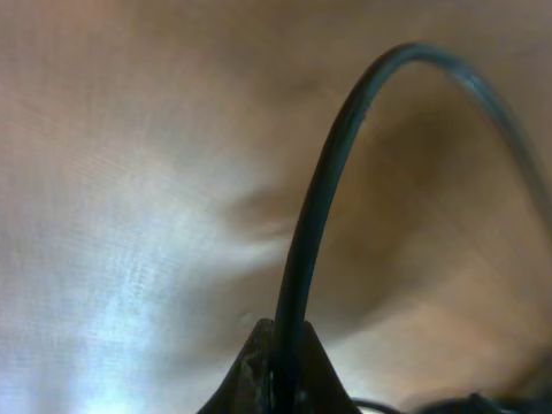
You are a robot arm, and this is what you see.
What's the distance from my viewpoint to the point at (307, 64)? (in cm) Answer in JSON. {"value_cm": 19.4}
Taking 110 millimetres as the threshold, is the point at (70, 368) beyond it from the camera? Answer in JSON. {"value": true}
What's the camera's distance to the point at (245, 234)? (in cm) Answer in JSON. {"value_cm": 23.2}
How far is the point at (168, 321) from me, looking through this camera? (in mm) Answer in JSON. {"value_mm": 241}
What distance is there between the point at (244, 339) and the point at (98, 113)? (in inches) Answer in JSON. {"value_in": 7.6}
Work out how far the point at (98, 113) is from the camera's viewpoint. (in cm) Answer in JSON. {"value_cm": 16.4}
